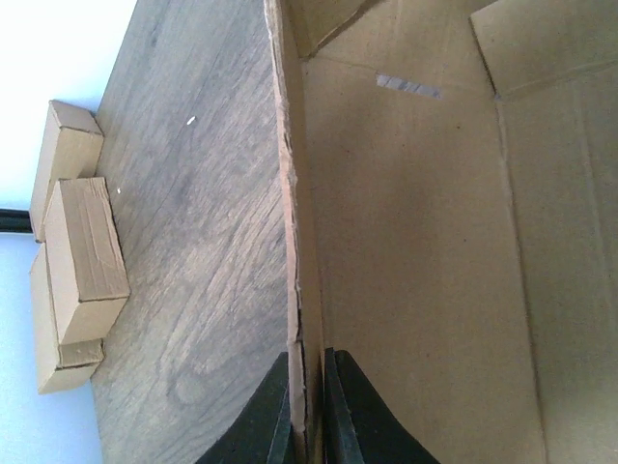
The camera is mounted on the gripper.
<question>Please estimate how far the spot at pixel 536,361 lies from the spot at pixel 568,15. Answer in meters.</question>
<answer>Just about 0.129 meters.</answer>
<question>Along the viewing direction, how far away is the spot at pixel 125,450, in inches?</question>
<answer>Approximately 16.4 inches.</answer>
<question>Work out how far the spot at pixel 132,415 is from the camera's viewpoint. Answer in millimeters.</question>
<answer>Looks like 406 millimeters.</answer>
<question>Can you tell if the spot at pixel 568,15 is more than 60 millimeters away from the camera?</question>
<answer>yes</answer>
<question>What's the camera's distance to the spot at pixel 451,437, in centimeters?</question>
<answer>It's roughly 12.9 centimeters from the lens.</answer>
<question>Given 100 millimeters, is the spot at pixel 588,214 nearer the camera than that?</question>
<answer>no</answer>
